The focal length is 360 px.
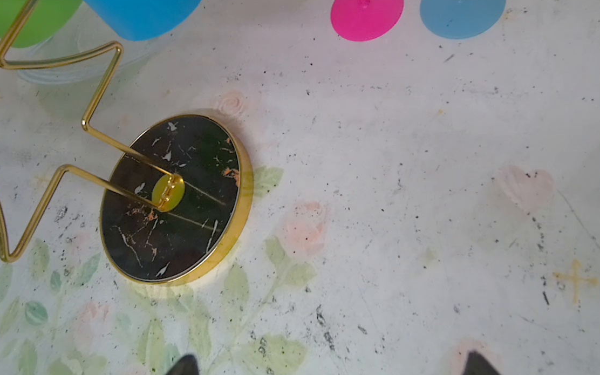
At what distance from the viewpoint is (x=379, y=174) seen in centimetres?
30.2

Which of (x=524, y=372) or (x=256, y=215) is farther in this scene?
(x=256, y=215)

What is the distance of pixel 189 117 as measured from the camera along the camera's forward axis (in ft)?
1.215

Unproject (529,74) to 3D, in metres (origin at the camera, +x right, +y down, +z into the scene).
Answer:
(0.189, -0.087, 0.279)

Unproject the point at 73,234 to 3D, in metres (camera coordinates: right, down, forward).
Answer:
(-0.236, 0.045, 0.408)

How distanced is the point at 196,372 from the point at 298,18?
358 mm

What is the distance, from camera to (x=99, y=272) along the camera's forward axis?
38.0 centimetres

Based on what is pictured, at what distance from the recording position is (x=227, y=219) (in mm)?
320

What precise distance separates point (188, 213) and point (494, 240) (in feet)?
0.834

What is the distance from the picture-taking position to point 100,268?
38.1 cm

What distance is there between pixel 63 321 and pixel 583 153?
475 millimetres

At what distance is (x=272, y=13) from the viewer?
40.1 centimetres

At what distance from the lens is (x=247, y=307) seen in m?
0.312

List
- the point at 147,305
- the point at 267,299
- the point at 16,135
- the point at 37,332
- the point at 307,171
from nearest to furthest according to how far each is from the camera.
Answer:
1. the point at 267,299
2. the point at 307,171
3. the point at 147,305
4. the point at 37,332
5. the point at 16,135

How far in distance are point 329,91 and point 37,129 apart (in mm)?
388

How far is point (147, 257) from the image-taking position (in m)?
0.338

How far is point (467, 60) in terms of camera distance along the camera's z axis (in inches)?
11.86

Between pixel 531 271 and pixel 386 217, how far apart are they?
10.7 cm

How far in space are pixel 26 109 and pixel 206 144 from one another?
1.050 feet

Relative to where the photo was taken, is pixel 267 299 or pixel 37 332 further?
pixel 37 332

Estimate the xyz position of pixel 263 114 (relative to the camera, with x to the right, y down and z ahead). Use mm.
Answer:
(-35, -69, 363)

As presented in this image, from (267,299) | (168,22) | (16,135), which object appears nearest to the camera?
(168,22)

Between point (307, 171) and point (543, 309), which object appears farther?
point (307, 171)
